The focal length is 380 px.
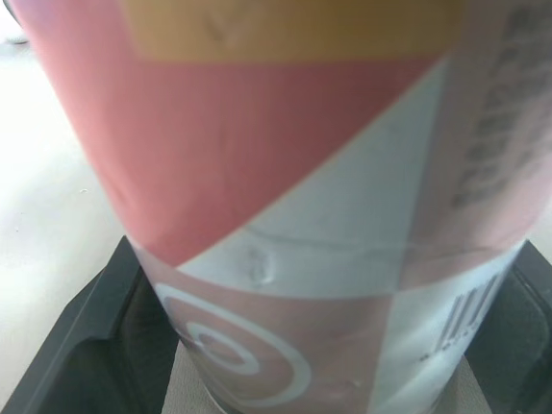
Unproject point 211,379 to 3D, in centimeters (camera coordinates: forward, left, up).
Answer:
(6.7, 1.2, -3.1)

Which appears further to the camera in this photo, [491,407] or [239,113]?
[491,407]

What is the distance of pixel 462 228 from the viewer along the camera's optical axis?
0.052 m

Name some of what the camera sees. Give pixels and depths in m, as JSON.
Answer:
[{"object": "tube", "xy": [295, 219], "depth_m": 0.048}]

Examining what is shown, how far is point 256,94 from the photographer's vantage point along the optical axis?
0.133 feet

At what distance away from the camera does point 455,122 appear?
42 mm

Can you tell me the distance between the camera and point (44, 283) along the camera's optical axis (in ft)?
0.329

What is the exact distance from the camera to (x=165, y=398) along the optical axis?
75 millimetres

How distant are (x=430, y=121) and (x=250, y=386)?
4.8 centimetres

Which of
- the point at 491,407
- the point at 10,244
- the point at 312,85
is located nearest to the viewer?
the point at 312,85

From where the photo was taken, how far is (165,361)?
6.7 cm

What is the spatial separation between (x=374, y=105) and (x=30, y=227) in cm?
11.5

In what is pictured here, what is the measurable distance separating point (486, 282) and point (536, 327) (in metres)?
0.011

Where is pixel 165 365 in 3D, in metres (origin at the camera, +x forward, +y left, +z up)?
(0.067, 0.020, -0.029)

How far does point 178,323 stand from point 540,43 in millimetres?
63

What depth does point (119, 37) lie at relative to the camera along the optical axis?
0.135 ft

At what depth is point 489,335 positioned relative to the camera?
0.064 meters

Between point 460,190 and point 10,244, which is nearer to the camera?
point 460,190
